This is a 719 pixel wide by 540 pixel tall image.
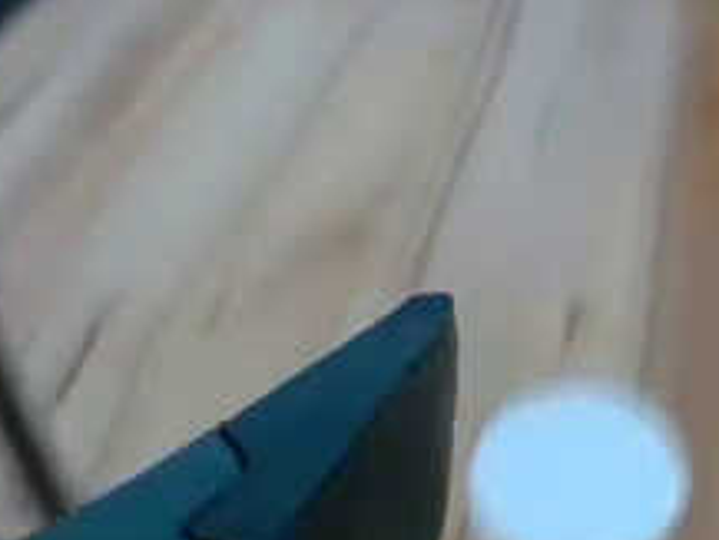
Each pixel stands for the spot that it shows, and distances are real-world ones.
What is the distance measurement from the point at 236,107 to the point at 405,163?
8.6 cm

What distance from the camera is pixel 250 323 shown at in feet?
1.21

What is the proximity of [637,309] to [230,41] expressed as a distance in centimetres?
25.0

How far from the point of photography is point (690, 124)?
414 mm

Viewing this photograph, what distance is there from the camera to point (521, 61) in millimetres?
464

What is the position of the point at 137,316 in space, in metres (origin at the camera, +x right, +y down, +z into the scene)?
(-0.071, 0.014, 0.380)

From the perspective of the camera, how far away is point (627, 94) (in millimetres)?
436

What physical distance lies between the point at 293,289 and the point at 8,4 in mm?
267

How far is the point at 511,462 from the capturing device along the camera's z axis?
0.23 meters

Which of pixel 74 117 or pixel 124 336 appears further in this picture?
pixel 74 117

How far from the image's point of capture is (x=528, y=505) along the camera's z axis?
0.22m

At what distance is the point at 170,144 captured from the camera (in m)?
0.45

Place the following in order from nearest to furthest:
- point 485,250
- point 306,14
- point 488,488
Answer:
point 488,488, point 485,250, point 306,14

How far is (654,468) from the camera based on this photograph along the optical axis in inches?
8.68

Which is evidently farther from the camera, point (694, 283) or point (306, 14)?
point (306, 14)

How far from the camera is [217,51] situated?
503 mm

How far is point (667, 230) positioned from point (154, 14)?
28.6cm

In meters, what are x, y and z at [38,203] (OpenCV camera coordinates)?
(-0.118, -0.026, 0.434)

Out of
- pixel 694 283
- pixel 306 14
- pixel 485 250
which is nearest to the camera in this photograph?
pixel 694 283

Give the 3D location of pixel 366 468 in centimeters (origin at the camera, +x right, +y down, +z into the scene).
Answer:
(0.1, 1.4, 7.8)

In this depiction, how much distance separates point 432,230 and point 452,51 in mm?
123

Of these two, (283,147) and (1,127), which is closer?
(283,147)

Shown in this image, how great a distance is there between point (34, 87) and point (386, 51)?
0.501ft
